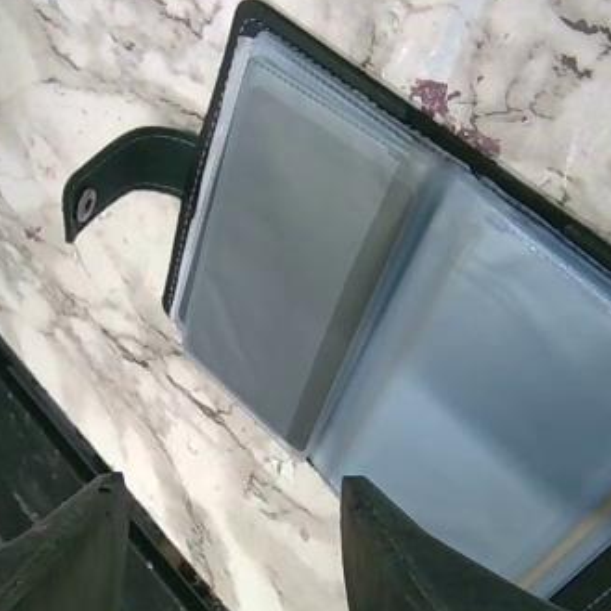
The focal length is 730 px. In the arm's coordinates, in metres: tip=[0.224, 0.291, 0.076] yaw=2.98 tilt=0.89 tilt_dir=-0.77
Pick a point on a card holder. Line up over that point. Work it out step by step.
Card holder: at (433, 335)
Spot straight below the gripper: (387, 412)
Gap right in the picture ≈ 0.012 m
Gap up in the picture ≈ 0.023 m
Picture right, in the arm's axes = (cos(yaw), sin(yaw)) = (cos(2.98), sin(2.98)) = (-0.987, 0.161)
Picture up, in the arm's axes = (-sin(yaw), cos(yaw)) = (-0.161, -0.987)
Move = gap right × picture right + gap up × picture up = 0.012 × (-0.987, 0.161) + 0.023 × (-0.161, -0.987) = (-0.016, -0.021) m
Target = tip + move = (0.224, 0.291) + (-0.016, -0.021) = (0.208, 0.270) m
Length of the move = √((-0.016)² + (-0.021)²) = 0.026 m
Lined up before the move (within 0.02 m)? 0.026 ≥ 0.02, so no
